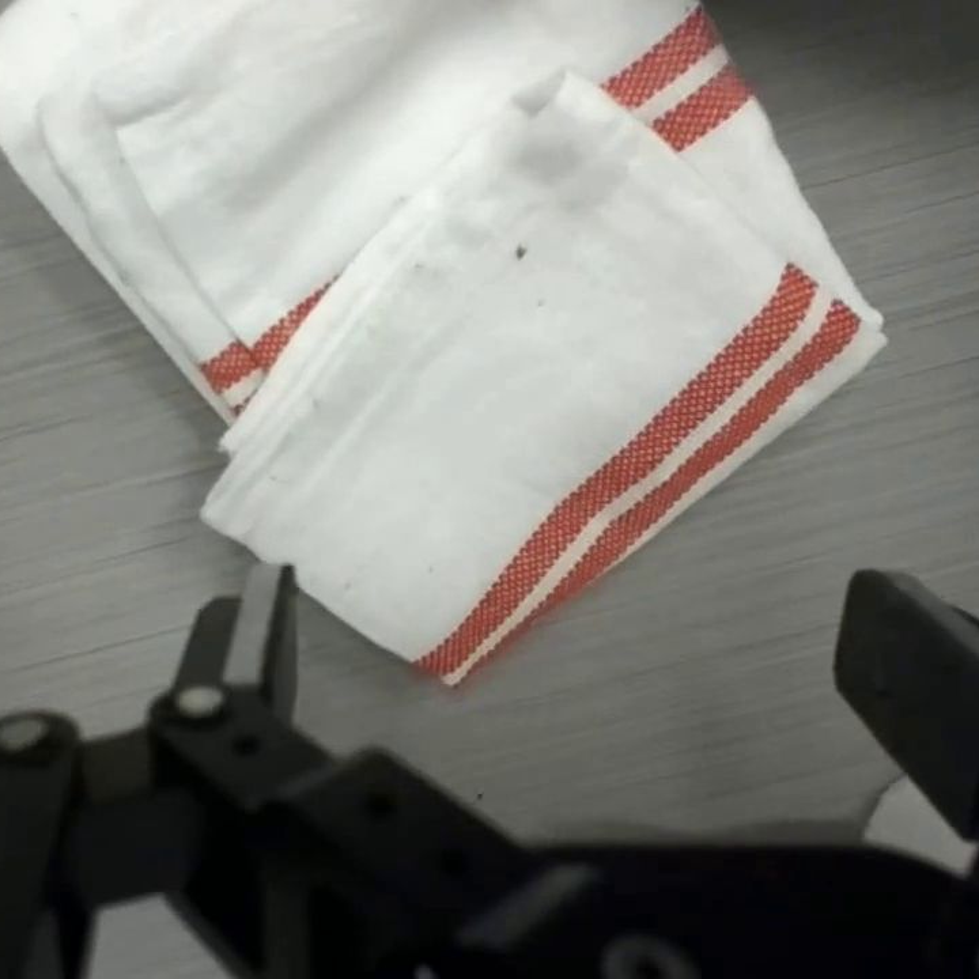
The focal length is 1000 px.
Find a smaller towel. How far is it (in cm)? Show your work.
Pixel: (457, 313)
Endpoints: (182, 373), (727, 60)
Apparent size = √((727 - 182)² + (373 - 60)²) = 628 px
True size ≈ 15.1 cm
Distance from the camera = focal length × true size / apparent size = 1000 × 15.1 / 628 = 24.0 cm
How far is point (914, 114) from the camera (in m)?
0.245
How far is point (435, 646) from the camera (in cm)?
27.5
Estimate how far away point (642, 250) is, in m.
0.239
